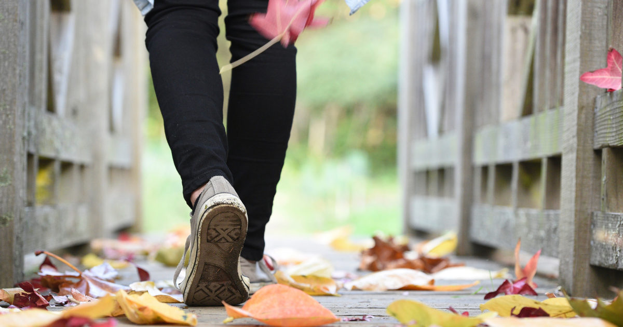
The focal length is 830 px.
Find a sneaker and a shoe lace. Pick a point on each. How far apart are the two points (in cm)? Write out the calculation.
Sneaker: pixel (215, 248), depth ≈ 125.9 cm
Shoe lace: pixel (184, 255), depth ≈ 135.9 cm
Gap in the image plane ≈ 6.6 cm
Depth gap = 135.9 - 125.9 = 10.0 cm
Total distance = √(gap in the image plane² + depth gap²) = √(6.6² + 10.0²) = 12.0 cm
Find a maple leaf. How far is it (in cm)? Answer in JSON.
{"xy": [513, 289], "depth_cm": 145.0}
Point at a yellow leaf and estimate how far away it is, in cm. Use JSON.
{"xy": [525, 301], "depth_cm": 120.8}
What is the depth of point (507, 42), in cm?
215.2
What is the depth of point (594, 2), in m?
1.48
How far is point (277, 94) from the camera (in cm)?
143.9
